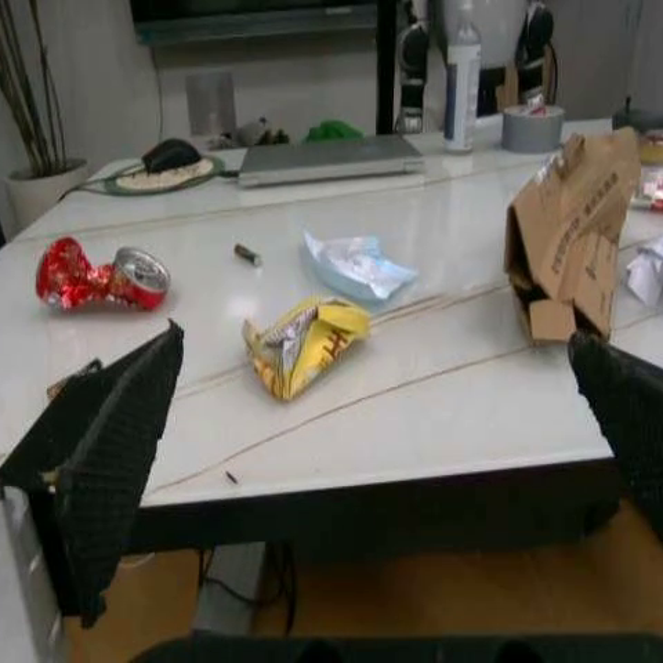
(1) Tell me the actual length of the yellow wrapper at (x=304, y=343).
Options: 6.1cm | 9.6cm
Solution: 9.6cm
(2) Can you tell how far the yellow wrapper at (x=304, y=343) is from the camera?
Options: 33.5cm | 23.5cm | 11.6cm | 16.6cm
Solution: 33.5cm
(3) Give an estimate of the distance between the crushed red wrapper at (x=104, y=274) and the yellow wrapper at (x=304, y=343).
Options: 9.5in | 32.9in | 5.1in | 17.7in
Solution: 9.5in
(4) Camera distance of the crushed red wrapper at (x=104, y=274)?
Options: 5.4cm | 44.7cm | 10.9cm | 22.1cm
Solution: 44.7cm
